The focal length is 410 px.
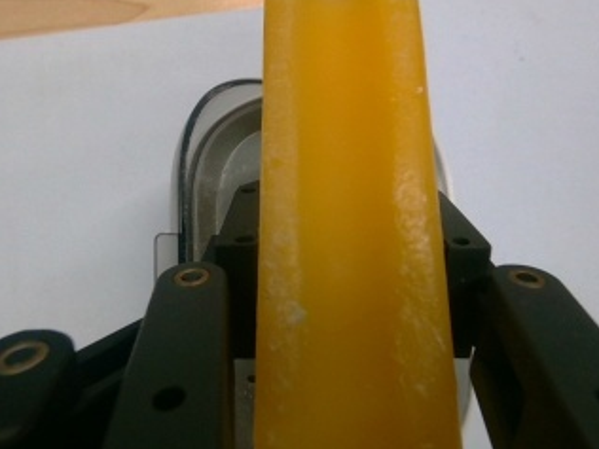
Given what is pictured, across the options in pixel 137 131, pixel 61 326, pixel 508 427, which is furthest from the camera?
pixel 137 131

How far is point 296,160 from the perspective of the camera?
78mm

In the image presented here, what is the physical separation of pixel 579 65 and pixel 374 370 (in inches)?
9.19

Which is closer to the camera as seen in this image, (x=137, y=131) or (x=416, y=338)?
(x=416, y=338)

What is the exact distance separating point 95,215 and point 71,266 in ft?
0.073

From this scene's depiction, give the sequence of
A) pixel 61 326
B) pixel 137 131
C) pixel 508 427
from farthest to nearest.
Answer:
pixel 137 131 → pixel 61 326 → pixel 508 427

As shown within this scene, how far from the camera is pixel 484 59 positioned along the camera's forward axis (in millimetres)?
212

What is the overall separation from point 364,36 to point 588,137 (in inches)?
7.25

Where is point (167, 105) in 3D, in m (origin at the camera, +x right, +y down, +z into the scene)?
(-0.059, -0.054, 0.186)

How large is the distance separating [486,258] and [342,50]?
0.166ft

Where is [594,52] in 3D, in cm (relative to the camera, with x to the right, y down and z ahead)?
(16.4, -9.6, 22.3)

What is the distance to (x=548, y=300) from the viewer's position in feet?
0.224

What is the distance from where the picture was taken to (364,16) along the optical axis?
8.3 cm

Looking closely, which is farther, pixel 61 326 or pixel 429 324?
pixel 61 326

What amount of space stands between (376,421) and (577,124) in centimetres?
21.0

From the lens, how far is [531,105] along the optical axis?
0.682 feet

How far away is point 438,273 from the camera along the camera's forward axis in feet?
0.240

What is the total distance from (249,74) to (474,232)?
0.144 meters

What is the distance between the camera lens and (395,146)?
0.078 m

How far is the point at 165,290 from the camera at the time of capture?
73 mm

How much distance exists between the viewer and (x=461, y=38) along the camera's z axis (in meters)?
0.213

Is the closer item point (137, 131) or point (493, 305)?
point (493, 305)

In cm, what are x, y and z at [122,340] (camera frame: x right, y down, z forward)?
(-3.2, 2.1, 7.5)
